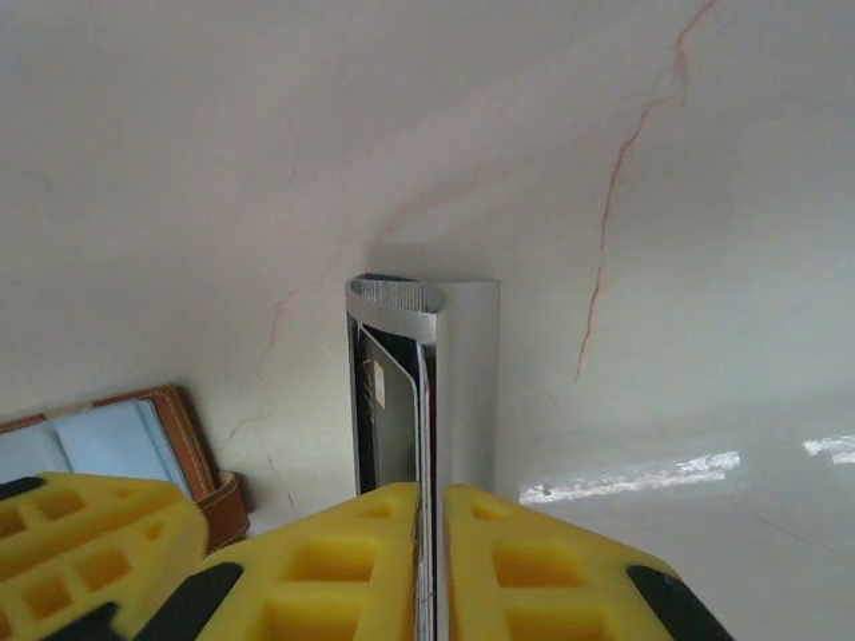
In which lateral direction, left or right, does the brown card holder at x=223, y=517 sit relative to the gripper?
left
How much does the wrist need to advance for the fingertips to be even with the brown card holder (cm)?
7.2
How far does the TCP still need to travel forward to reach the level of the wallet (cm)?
9.8
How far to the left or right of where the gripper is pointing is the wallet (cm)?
11.2 left
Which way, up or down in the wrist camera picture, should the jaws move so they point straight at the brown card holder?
down
